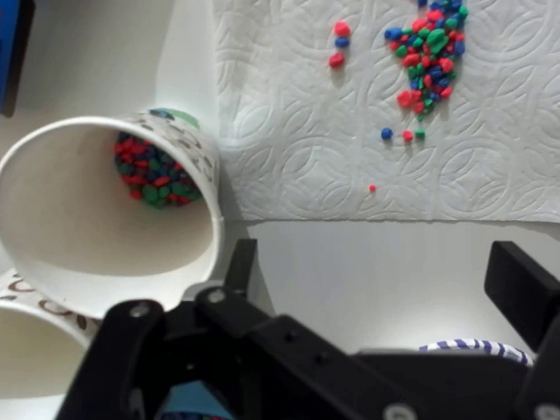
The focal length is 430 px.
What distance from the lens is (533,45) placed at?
255mm

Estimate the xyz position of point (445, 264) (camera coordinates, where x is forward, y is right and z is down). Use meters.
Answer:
(0.311, 0.122, 0.040)

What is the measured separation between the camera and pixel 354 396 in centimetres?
7.2

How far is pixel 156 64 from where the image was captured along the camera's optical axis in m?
0.260

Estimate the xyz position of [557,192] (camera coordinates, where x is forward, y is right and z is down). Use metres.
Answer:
(0.290, 0.191, -0.012)

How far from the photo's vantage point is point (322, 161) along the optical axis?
0.283 m

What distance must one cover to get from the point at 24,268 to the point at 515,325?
189mm

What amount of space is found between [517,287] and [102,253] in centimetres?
18.8

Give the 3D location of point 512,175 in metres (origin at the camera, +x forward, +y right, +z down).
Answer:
(0.285, 0.157, -0.023)

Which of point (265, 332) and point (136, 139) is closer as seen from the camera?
point (265, 332)

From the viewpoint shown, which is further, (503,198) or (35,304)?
(503,198)

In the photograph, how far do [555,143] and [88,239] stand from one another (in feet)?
0.950

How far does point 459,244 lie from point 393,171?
0.077m

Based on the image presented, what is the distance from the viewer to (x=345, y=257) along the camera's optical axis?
0.310 m

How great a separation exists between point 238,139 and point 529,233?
21.6cm

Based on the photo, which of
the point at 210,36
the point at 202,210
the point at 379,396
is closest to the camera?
the point at 379,396

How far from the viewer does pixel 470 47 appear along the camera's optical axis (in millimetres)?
255

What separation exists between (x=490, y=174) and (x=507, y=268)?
0.533 feet

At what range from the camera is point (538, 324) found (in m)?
0.126

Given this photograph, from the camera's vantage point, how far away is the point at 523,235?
30.3 cm

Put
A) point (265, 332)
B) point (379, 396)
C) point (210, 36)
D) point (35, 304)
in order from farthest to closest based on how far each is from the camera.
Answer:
point (210, 36) → point (35, 304) → point (265, 332) → point (379, 396)

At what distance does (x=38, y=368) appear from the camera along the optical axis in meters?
0.250
